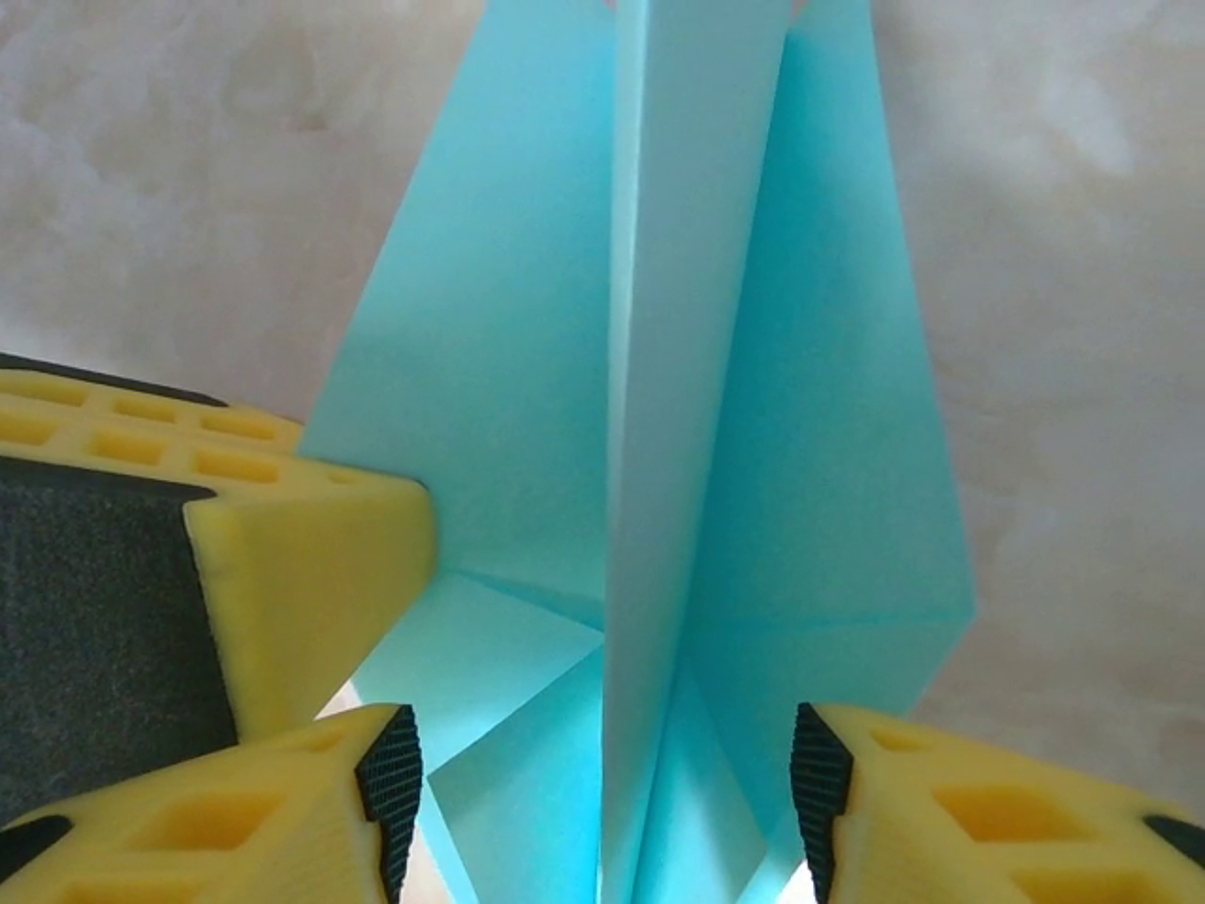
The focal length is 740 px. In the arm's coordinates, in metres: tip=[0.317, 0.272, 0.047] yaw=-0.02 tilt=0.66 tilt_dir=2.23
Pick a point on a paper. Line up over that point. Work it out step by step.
Paper: pixel (592, 264)
Where the gripper would land: (670, 696)
Error right in the picture ≈ -0.007 m
Error up in the picture ≈ 0.064 m
Picture right, in the arm's axes = (cos(yaw), sin(yaw)) = (cos(-0.02), sin(-0.02)) = (1.000, -0.020)
Picture up, in the arm's axes = (-sin(yaw), cos(yaw)) = (0.020, 1.000)
Move = error right · picture right + error up · picture up = -0.007 · (1.000, -0.020) + 0.064 · (0.020, 1.000) = (-0.006, 0.064) m
Target = tip + move = (0.317, 0.272) + (-0.006, 0.064) = (0.311, 0.336) m
Length of the move = √((-0.006)² + 0.064²) = 0.064 m
Already lined up (within 0.02 m)? 0.064 ≥ 0.02, so no
